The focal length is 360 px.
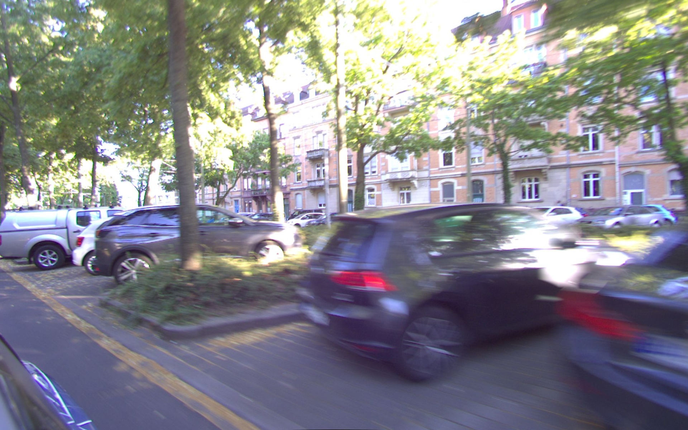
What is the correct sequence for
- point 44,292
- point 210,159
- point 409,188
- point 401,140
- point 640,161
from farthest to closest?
point 409,188 → point 210,159 → point 640,161 → point 401,140 → point 44,292

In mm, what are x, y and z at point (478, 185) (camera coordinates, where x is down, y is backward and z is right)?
(-2973, -38626, 15148)

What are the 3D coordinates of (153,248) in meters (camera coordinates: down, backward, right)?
(0.67, -7.10, -3.68)

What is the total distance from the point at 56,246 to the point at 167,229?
6300 millimetres

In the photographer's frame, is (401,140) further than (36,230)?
Yes

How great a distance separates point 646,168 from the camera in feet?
87.6

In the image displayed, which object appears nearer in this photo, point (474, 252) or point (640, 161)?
point (474, 252)

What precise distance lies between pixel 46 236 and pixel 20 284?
94.6 inches

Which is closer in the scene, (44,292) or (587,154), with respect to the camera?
(44,292)

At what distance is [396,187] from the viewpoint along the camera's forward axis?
40.1 m

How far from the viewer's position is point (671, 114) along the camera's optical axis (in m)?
15.6

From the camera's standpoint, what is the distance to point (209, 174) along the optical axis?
120ft

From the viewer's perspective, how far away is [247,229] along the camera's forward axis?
7798mm

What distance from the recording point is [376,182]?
41.7 metres

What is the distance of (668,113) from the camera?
1569 cm

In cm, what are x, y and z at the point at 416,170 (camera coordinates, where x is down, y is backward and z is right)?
(-456, -3831, 829)

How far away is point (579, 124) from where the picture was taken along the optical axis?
29.3 m

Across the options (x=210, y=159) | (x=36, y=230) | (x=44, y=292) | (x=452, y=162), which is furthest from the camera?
(x=452, y=162)

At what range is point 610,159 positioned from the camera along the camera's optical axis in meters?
28.0

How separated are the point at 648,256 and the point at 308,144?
47.6 meters

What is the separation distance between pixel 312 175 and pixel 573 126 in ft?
96.6

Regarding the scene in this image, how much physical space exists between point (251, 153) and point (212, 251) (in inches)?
1377

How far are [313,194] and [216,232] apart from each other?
40474mm
